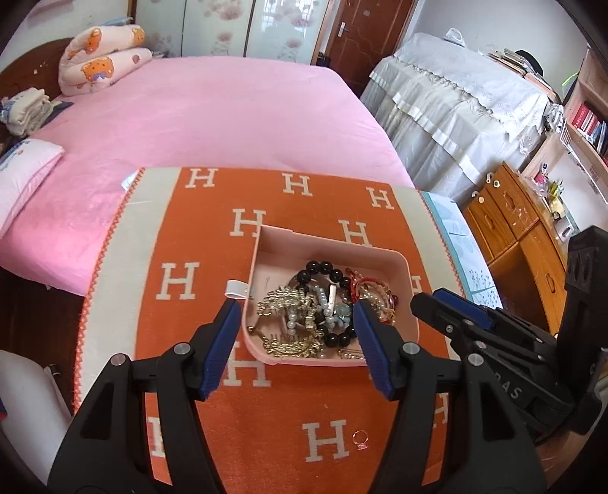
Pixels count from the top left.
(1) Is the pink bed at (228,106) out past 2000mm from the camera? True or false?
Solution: False
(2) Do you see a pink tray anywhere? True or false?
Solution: True
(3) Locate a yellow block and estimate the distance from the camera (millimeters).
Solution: No yellow block in view, so I can't say.
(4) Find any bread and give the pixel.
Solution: I can't find the bread in this picture.
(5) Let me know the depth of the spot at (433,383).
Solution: 58mm
